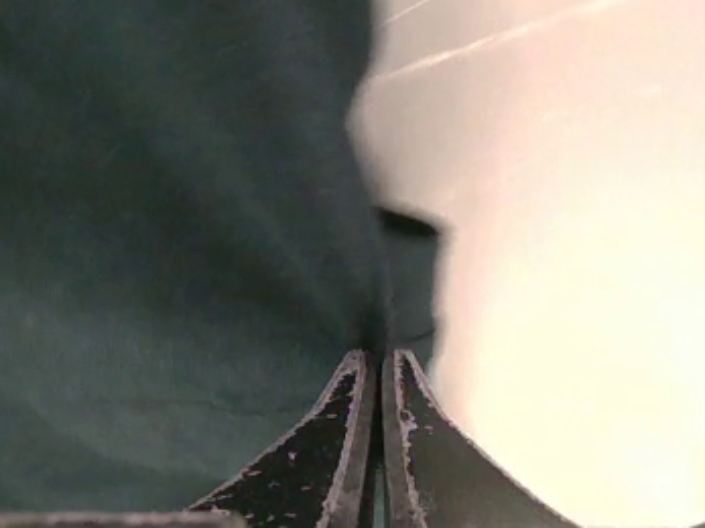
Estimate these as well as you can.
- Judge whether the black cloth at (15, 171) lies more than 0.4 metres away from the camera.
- Nope
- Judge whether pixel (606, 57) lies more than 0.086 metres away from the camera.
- Yep
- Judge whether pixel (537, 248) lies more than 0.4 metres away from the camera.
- Nope
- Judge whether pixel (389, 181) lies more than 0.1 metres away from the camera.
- Yep
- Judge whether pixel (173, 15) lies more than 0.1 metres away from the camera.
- Yep
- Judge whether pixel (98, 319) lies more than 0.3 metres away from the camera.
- Nope
